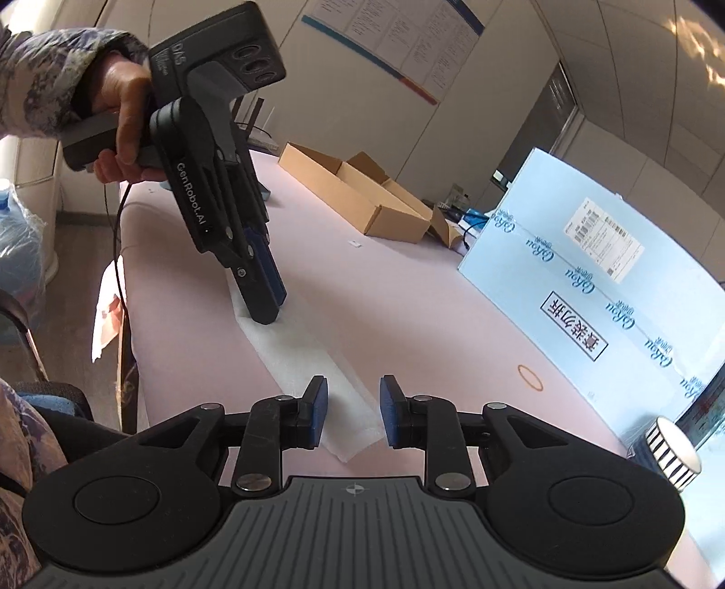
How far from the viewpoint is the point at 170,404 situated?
146mm

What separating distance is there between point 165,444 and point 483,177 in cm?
329.7

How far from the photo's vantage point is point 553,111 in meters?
2.794

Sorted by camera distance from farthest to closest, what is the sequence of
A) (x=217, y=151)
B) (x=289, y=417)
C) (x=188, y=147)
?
(x=217, y=151) > (x=188, y=147) > (x=289, y=417)

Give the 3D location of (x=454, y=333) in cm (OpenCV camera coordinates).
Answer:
(11.5, 3.4, 36.9)

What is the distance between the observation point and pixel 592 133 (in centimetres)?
301.9

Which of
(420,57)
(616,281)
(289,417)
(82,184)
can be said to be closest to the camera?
(289,417)

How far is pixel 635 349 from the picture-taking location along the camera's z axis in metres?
0.365

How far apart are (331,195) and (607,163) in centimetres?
423.1

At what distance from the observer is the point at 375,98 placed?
5.749ft

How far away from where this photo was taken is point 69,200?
1123 mm

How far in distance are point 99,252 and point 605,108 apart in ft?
14.964

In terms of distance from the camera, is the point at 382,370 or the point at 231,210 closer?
the point at 231,210

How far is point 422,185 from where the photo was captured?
98.93 inches

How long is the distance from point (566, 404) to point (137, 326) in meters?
0.466

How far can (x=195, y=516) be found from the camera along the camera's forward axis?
1.69 inches

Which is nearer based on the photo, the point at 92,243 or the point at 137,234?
the point at 137,234

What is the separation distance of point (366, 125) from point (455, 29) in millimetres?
969

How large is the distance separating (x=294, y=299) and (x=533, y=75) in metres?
3.338

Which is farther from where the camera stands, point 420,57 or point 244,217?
point 420,57

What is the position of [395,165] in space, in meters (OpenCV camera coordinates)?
(0.301, -0.962, 2.208)

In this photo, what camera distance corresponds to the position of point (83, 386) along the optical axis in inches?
29.51

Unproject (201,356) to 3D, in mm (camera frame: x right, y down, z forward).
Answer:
(-86, 31, 179)
